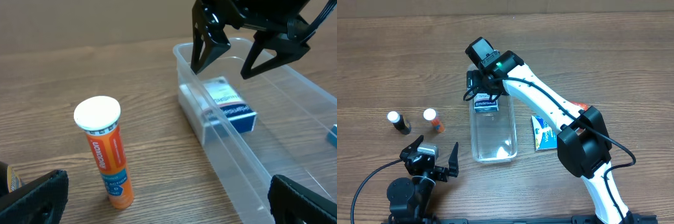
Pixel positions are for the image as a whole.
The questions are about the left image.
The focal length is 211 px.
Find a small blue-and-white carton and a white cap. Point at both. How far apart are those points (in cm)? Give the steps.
Small blue-and-white carton: at (228, 104), depth ≈ 29.5 cm
White cap: at (97, 112), depth ≈ 15.4 cm
Difference in the image plane ≈ 13.7 cm
Depth difference = 29.5 − 15.4 = 14.1 cm
Distance = √(difference in the image plane² + depth difference²) = √(13.7² + 14.1²) = 19.7 cm
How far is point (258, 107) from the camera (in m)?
0.355
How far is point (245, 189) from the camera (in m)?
0.197
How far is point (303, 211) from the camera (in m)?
0.072
